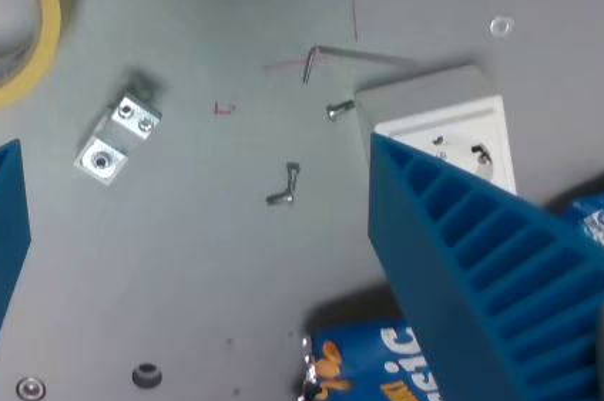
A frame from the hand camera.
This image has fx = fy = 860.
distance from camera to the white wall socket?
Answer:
41 centimeters
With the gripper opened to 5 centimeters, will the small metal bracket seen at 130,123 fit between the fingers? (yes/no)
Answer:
Yes
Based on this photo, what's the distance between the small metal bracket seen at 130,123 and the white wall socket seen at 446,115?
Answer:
15 centimeters
